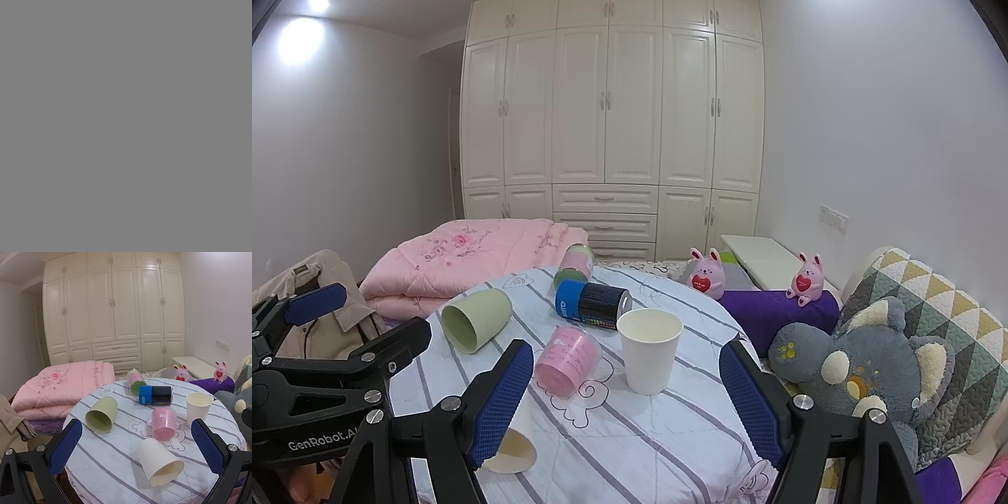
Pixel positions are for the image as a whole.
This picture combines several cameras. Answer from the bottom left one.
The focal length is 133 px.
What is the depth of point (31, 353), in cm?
248.8
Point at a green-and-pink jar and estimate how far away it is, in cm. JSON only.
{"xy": [135, 382], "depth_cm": 48.5}
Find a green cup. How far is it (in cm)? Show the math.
Location: (101, 417)
Edge pixels: (91, 406), (114, 421)
Apparent size = sqrt((114 - 91)^2 + (421 - 406)^2) = 27 px
Real size: about 7.1 cm
Distance = focal length * real size / apparent size = 133 * 7.1 / 27 = 35.0 cm
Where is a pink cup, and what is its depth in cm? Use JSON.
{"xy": [164, 423], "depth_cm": 28.9}
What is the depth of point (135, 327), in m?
1.954
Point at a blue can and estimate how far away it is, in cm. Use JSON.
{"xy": [155, 395], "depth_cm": 42.1}
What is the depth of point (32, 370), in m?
2.507
